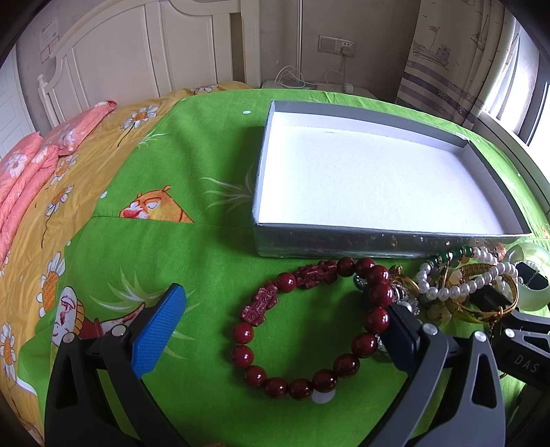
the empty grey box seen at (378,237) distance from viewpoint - 10.2cm
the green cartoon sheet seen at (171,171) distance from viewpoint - 17.6cm
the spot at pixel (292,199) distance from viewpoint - 15.0cm
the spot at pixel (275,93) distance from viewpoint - 29.6cm
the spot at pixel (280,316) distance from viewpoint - 10.6cm
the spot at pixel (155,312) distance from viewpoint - 7.6cm
